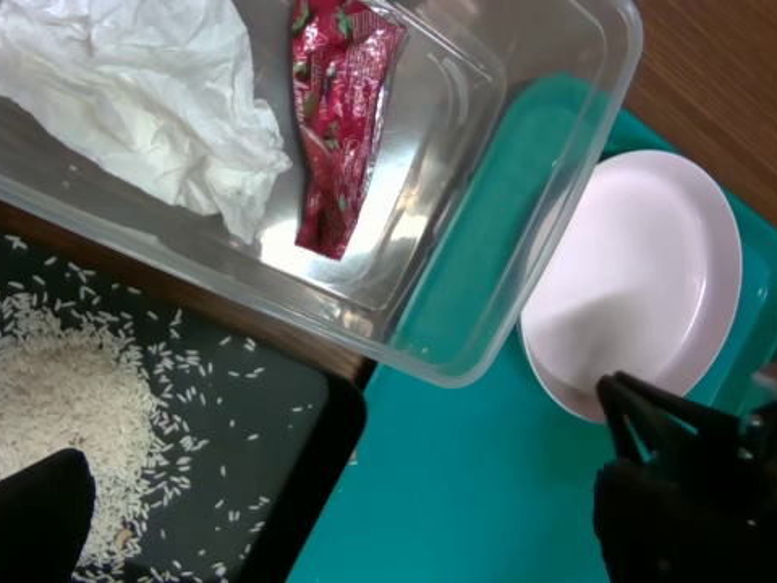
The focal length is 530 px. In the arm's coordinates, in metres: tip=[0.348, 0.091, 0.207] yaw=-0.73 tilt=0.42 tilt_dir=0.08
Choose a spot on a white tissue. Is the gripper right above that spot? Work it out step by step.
White tissue: at (127, 72)
Spot straight below the gripper: (233, 298)
Gap right in the image ≈ -0.046 m
Gap up in the image ≈ 0.109 m
Image right, in the arm's axes = (cos(yaw), sin(yaw)) = (cos(-0.73), sin(-0.73)) = (0.745, -0.667)
Image up, in the arm's axes = (-sin(yaw), cos(yaw)) = (0.667, 0.745)
Move = gap right × image right + gap up × image up = -0.046 × (0.745, -0.667) + 0.109 × (0.667, 0.745) = (0.038, 0.112) m
New position = tip + move = (0.348, 0.091) + (0.038, 0.112) = (0.386, 0.203) m
Length of the move = √(0.038² + 0.112²) = 0.118 m
Lined up (within 0.02 m)? 0.118 ≥ 0.02, so no
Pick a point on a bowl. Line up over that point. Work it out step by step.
Bowl: at (630, 308)
Spot straight below the gripper: (233, 298)
Gap right in the image ≈ 0.282 m
Gap up in the image ≈ -0.020 m
Image right, in the arm's axes = (cos(yaw), sin(yaw)) = (cos(-0.73), sin(-0.73)) = (0.745, -0.667)
Image up, in the arm's axes = (-sin(yaw), cos(yaw)) = (0.667, 0.745)
Move = gap right × image right + gap up × image up = 0.282 × (0.745, -0.667) + (-0.020) × (0.667, 0.745) = (0.197, -0.203) m
New position = tip + move = (0.348, 0.091) + (0.197, -0.203) = (0.545, -0.112) m
Length of the move = √(0.197² + (-0.203)²) = 0.283 m
Lined up to begin with (within 0.02 m)? 0.283 ≥ 0.02, so no
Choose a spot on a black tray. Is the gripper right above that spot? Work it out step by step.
Black tray: at (318, 452)
Spot straight below the gripper: (233, 298)
Gap right in the image ≈ 0.050 m
Gap up in the image ≈ -0.100 m
Image right, in the arm's axes = (cos(yaw), sin(yaw)) = (cos(-0.73), sin(-0.73)) = (0.745, -0.667)
Image up, in the arm's axes = (-sin(yaw), cos(yaw)) = (0.667, 0.745)
Move = gap right × image right + gap up × image up = 0.050 × (0.745, -0.667) + (-0.100) × (0.667, 0.745) = (-0.029, -0.108) m
New position = tip + move = (0.348, 0.091) + (-0.029, -0.108) = (0.319, -0.017) m
Length of the move = √((-0.029)² + (-0.108)²) = 0.112 m
Lined up (within 0.02 m)? 0.112 ≥ 0.02, so no
